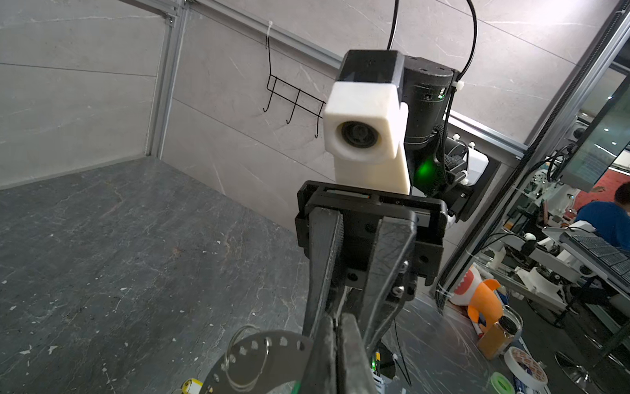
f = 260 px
**Point 448,54 and point 209,71: which one is nearer to the camera?**
point 448,54

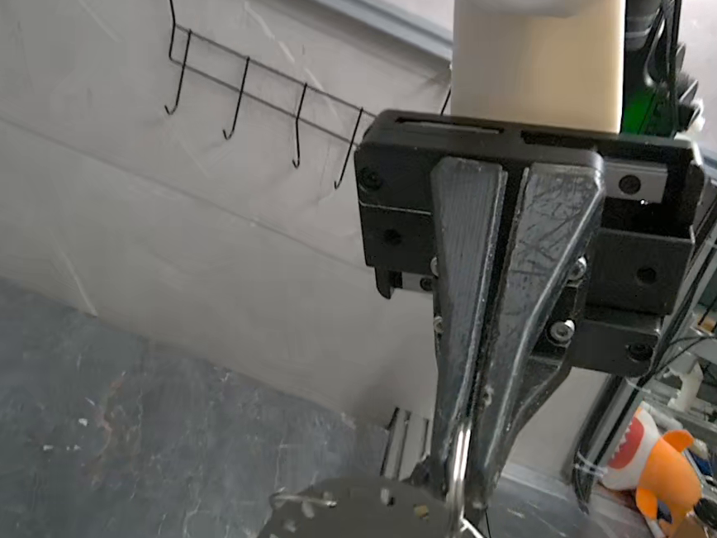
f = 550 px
**Point 235,328 and point 462,98: which one is nearer to the camera?**
point 462,98

